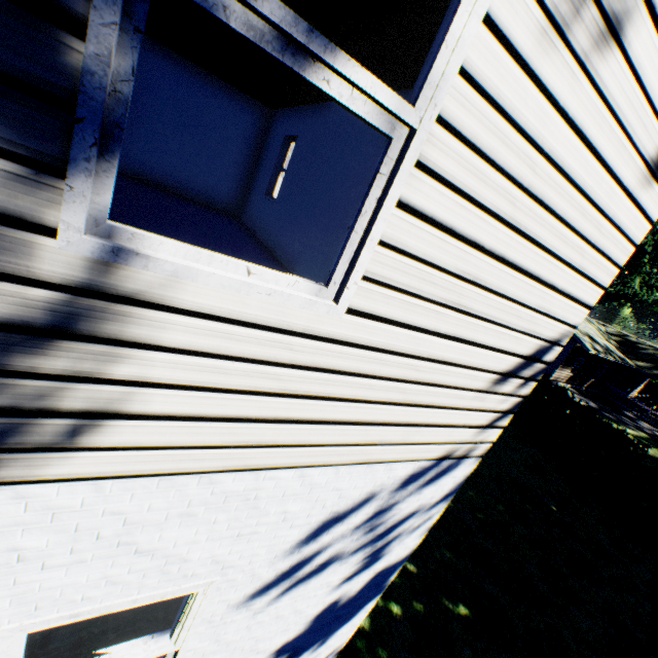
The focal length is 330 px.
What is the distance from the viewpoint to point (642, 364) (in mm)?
28875

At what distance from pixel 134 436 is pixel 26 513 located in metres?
0.51

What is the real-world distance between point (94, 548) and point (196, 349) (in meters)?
1.17

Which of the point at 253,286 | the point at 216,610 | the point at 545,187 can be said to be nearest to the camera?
the point at 253,286

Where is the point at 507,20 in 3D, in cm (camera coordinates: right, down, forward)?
(65, -112, 119)

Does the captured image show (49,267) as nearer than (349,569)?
Yes

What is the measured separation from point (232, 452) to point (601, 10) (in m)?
2.51

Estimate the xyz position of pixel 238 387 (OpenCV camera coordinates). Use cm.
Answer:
(-41, 26, 147)

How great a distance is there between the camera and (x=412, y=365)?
1.92 metres

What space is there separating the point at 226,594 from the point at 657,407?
158 ft

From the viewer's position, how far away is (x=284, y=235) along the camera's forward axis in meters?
7.18

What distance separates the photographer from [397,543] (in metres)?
3.10

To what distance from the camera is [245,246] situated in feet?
22.9

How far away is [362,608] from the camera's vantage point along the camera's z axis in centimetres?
356

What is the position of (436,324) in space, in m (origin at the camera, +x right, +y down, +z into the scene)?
(0.60, -0.03, 1.83)

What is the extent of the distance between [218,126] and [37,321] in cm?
1023

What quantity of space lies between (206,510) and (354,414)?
3.12 ft

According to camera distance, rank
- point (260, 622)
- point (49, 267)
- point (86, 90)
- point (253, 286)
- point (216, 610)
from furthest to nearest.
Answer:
point (260, 622) → point (216, 610) → point (253, 286) → point (49, 267) → point (86, 90)

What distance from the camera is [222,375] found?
141cm

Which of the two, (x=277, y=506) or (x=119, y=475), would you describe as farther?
(x=277, y=506)

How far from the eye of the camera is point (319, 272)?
561 centimetres

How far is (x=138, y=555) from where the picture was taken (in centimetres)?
172
